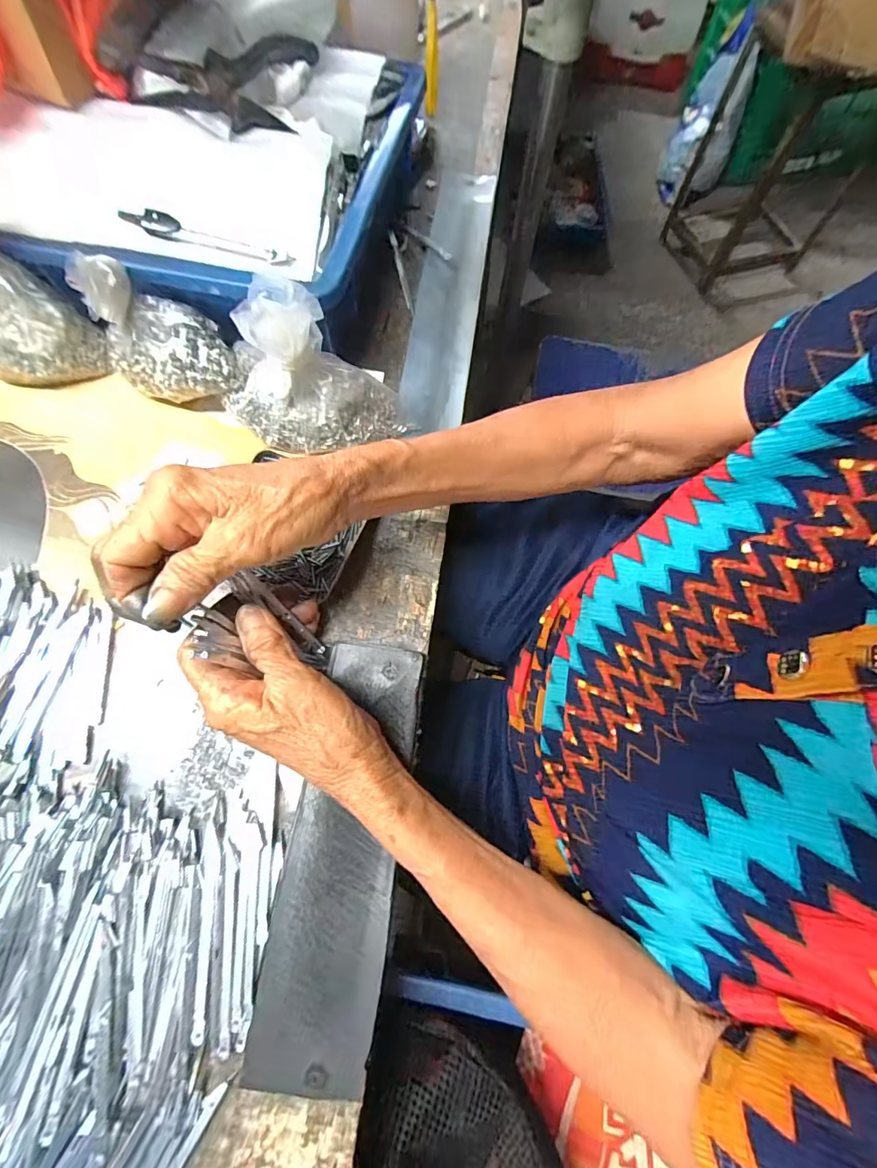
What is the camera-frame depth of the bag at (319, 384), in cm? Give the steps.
Edges: (254, 275), (393, 438)
Actual size across the line of sight ≈ 14.3 cm
Size in the image = √((393 − 254)² + (438 − 275)²) = 214 px
Focal length ≈ 470 px
Depth = focal length × actual size / size in the image = 470 × 14.3 / 214 = 31.4 cm
